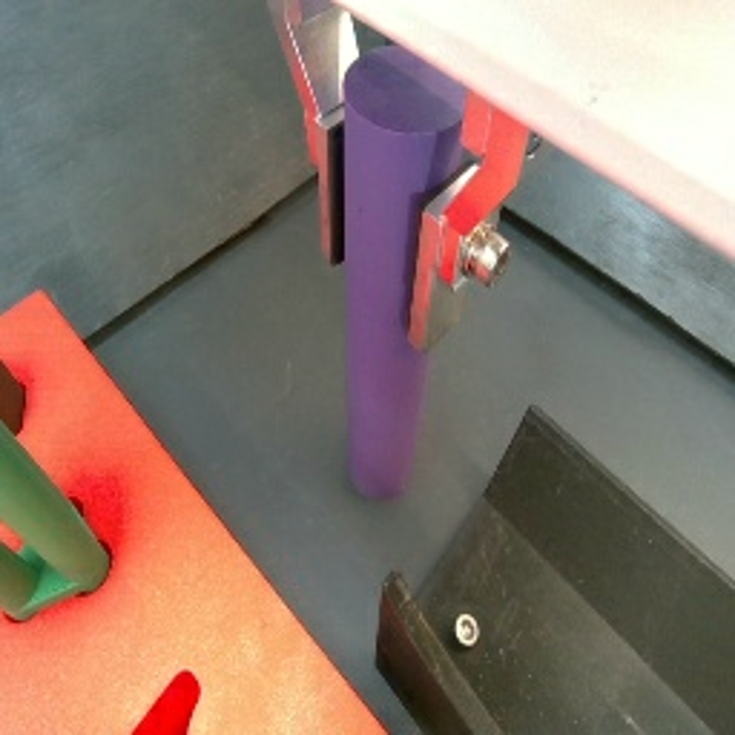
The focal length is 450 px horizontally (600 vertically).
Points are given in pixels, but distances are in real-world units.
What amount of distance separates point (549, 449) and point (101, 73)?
0.289m

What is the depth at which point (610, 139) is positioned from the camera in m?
0.063

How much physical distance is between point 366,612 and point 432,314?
111 millimetres

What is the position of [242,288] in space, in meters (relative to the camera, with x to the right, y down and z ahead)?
(-0.075, -0.040, 0.291)

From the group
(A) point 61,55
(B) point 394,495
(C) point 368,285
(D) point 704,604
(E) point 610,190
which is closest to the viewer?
(C) point 368,285

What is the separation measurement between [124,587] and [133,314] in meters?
0.162

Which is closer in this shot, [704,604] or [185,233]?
[704,604]

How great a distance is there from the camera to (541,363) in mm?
263

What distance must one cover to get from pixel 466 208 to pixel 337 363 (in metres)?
0.156

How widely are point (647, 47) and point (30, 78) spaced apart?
29.7 cm

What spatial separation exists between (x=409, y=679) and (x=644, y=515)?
10.8 cm

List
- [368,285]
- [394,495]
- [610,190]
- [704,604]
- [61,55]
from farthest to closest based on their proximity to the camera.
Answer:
[610,190] > [61,55] > [394,495] > [704,604] > [368,285]

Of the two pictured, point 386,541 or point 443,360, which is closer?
point 386,541

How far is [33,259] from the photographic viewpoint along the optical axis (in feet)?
0.808

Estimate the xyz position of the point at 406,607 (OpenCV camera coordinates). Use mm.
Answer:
(14, 52, 131)

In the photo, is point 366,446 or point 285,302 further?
point 285,302

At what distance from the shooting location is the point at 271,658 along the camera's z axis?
14.3cm

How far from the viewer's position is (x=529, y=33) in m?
0.068

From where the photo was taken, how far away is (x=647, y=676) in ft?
0.587

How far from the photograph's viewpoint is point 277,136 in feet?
1.048

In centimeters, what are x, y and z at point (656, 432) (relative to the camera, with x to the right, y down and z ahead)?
(16.1, 2.5, 24.1)

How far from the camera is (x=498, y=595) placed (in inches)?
7.64

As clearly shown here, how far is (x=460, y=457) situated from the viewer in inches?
9.19
